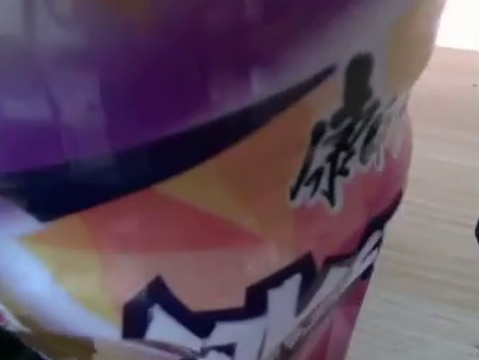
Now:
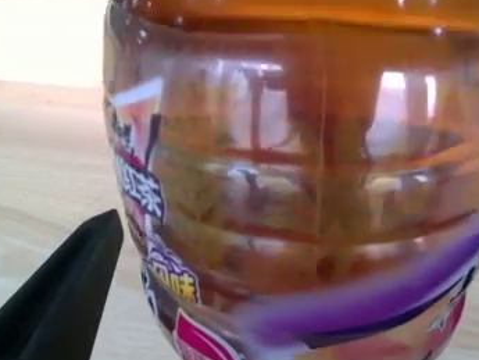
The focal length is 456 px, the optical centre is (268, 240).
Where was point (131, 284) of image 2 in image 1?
hidden
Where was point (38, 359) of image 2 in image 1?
on the gripper
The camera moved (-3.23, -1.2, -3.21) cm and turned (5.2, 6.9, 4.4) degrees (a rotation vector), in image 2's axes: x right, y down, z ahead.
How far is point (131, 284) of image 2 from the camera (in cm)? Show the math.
Same point in image 1: hidden, so can't triangulate
Depth ≈ 27.6 cm
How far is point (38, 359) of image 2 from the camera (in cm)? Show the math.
Same point in image 1: it moves with the camera, so can't triangulate
Depth ≈ 7.7 cm
